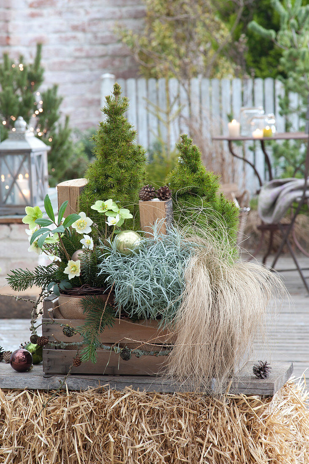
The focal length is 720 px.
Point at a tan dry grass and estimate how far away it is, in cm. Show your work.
Location: (219, 315)
Edge pixels: (195, 389), (223, 229)
Apparent span = sqrt((223 - 195)^2 + (389 - 229)^2) = 162 px
Real span ≈ 43.7 cm
Distance from the camera = focal length * real span / apparent span = 720 * 43.7 / 162 = 194.2 cm
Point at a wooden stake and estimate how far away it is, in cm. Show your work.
Location: (70, 194)
Edge pixels: (64, 217), (74, 179)
Apparent span = sqrt((74 - 64)^2 + (217 - 179)^2) = 39 px
Real span ≈ 12.0 cm
Distance from the camera = focal length * real span / apparent span = 720 * 12.0 / 39 = 221.5 cm
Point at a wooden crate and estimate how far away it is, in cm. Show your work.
Location: (104, 357)
Edge pixels: (42, 334), (165, 356)
Apparent span = sqrt((165 - 42)^2 + (356 - 334)^2) = 125 px
Real span ≈ 34.9 cm
Distance from the camera = focal length * real span / apparent span = 720 * 34.9 / 125 = 201.0 cm
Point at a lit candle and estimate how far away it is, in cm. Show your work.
Location: (23, 189)
Edge pixels: (21, 174), (24, 203)
Apparent span = sqrt((24 - 21)^2 + (203 - 174)^2) = 29 px
Real span ≈ 12.5 cm
Distance from the camera = focal length * real span / apparent span = 720 * 12.5 / 29 = 310.3 cm
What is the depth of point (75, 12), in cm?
597.2
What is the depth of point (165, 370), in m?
1.98
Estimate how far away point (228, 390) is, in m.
1.94
